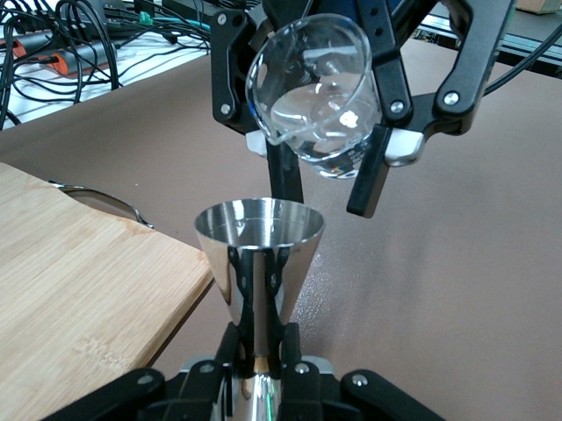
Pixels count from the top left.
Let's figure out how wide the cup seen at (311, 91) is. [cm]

6.3 cm

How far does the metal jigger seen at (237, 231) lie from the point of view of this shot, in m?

0.140 m

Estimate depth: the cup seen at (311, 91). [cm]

15.3 cm

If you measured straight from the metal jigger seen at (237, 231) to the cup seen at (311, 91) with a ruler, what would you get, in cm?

7.1 cm

